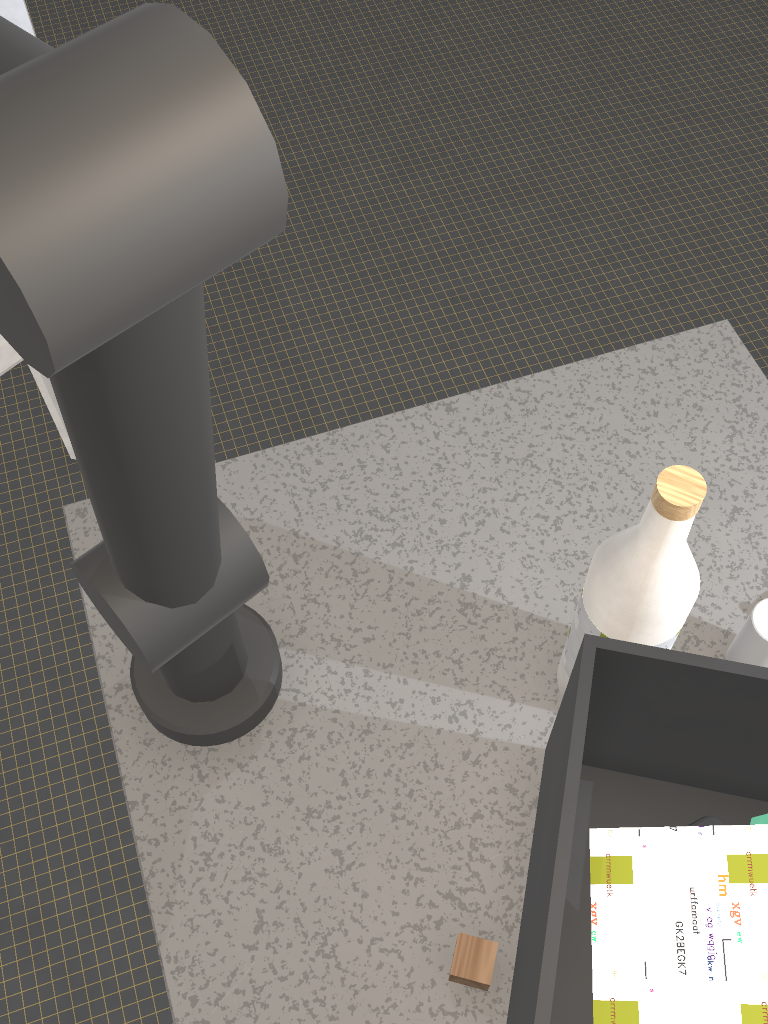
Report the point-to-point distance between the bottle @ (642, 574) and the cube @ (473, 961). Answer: 30.4 cm.
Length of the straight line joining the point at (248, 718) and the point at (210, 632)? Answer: 12.0 cm.
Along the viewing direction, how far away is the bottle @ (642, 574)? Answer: 71.1 cm.
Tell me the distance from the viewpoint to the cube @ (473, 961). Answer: 76.9 cm.
